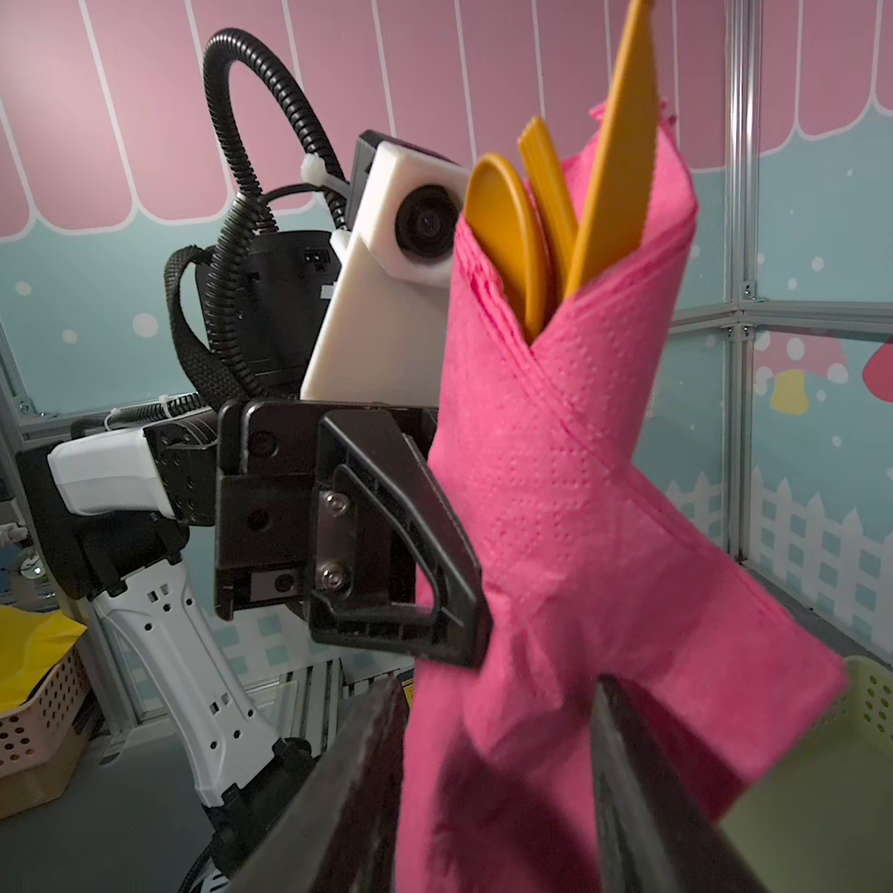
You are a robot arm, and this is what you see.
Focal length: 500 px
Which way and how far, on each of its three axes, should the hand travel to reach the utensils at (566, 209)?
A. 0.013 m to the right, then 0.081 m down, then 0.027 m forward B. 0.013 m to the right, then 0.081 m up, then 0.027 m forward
B
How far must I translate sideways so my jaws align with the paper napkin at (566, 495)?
0.013 m to the right
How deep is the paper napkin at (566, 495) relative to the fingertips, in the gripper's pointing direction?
0.006 m
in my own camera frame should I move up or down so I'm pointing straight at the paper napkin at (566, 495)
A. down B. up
B
